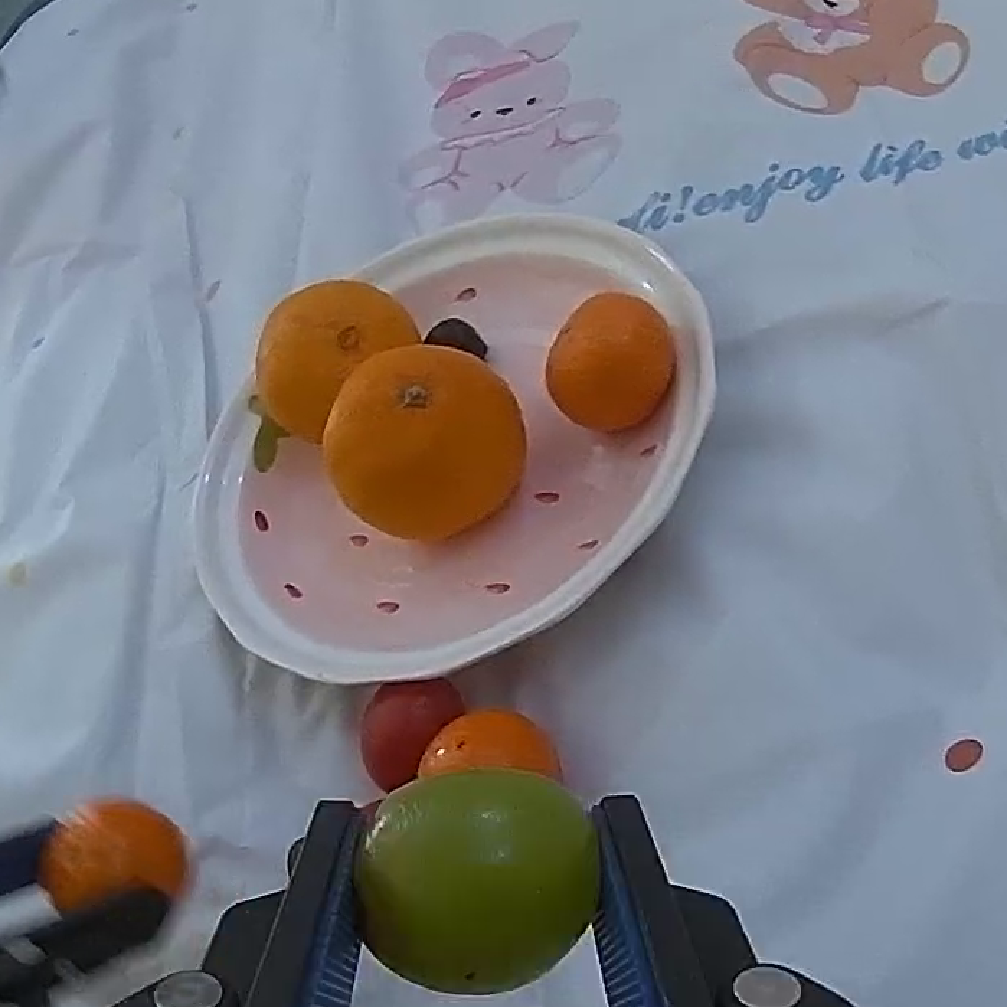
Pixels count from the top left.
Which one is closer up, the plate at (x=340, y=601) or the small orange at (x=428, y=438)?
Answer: The small orange
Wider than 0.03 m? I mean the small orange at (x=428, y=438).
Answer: Yes
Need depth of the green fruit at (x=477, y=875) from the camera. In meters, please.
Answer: 0.10 m
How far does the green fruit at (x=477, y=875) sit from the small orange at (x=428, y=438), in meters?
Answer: 0.18 m
